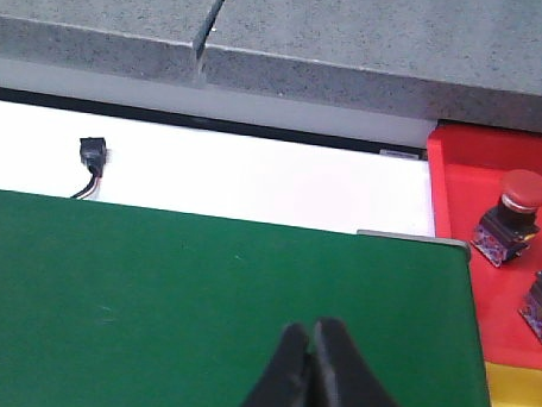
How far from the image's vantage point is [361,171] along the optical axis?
0.546 meters

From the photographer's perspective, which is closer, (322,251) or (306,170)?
(322,251)

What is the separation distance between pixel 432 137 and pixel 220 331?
0.302m

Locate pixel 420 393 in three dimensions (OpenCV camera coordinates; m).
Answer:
(0.082, 0.104, 0.316)

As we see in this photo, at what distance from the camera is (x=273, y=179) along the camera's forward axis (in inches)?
20.94

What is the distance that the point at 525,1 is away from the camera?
0.617m

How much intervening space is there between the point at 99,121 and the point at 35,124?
2.22 inches

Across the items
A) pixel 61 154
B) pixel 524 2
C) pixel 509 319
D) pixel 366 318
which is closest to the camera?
pixel 366 318

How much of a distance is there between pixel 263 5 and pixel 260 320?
0.341 meters

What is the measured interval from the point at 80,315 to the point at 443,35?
409mm

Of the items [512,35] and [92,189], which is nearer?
[92,189]

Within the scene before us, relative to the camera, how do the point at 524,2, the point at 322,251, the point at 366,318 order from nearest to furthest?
the point at 366,318 → the point at 322,251 → the point at 524,2

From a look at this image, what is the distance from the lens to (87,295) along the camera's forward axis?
0.349 m

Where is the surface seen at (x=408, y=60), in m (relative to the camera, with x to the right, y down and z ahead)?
(0.121, -0.126, 0.511)

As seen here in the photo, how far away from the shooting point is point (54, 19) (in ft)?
1.698

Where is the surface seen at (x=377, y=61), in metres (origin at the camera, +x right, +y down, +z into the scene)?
(0.093, -0.124, 0.506)

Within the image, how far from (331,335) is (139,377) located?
23.4 cm

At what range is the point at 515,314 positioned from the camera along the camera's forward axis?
43.5 cm

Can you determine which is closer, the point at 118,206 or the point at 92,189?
the point at 118,206

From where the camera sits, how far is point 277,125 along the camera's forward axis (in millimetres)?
572

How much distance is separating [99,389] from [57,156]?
284 mm

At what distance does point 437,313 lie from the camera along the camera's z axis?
1.160 feet

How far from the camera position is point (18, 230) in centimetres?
38.1
